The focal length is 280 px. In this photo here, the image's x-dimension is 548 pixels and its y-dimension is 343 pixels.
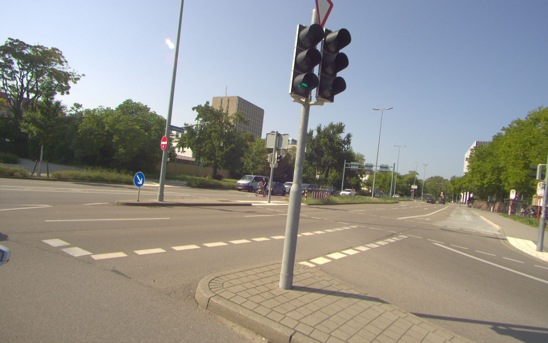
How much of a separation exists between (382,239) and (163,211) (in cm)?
753

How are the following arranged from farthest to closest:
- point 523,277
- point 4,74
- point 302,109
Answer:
1. point 4,74
2. point 523,277
3. point 302,109

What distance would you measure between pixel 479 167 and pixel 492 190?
19217mm

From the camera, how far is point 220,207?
13284mm

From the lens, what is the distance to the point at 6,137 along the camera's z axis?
41.2m

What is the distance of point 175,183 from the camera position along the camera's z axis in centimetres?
3004

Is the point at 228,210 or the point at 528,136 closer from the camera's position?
the point at 228,210

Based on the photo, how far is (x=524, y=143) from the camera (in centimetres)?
4511

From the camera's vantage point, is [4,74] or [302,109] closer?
[302,109]

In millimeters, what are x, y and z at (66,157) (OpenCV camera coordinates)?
(-25808, -2591, 34894)

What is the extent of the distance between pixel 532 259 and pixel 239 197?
1748cm

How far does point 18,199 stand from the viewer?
925cm

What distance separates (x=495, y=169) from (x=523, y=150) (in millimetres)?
7077

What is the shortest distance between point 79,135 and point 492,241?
33365mm

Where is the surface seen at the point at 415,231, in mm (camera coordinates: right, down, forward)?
(5747, 2072, 11541)

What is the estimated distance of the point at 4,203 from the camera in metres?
8.30

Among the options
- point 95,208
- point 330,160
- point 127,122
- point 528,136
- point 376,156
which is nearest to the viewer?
point 95,208

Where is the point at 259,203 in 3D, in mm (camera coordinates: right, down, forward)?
(-1025, 1448, 17687)

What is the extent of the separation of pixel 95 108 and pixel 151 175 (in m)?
8.84

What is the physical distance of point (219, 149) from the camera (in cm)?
4190

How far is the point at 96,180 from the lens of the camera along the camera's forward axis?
72.8 feet

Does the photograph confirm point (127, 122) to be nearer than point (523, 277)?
No

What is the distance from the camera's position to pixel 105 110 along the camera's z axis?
97.7ft
